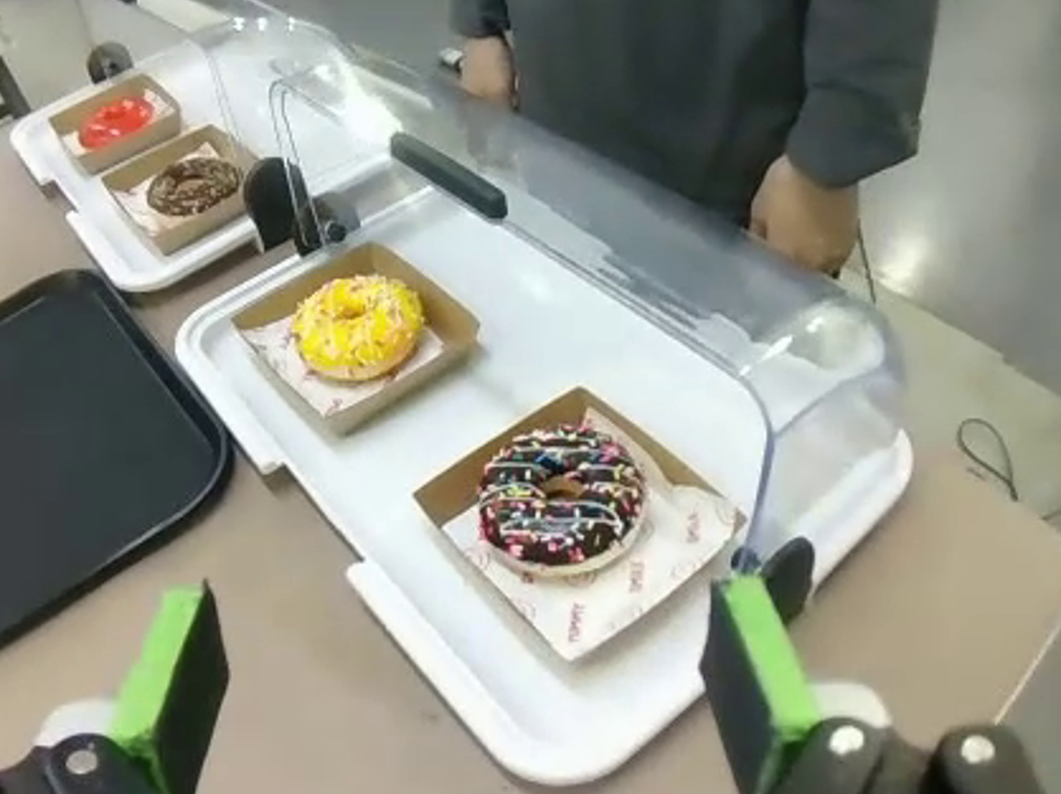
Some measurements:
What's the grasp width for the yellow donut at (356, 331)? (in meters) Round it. 0.09 metres
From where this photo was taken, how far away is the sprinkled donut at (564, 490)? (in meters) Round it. 0.50 metres
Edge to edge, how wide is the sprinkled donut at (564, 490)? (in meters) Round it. 0.09 metres
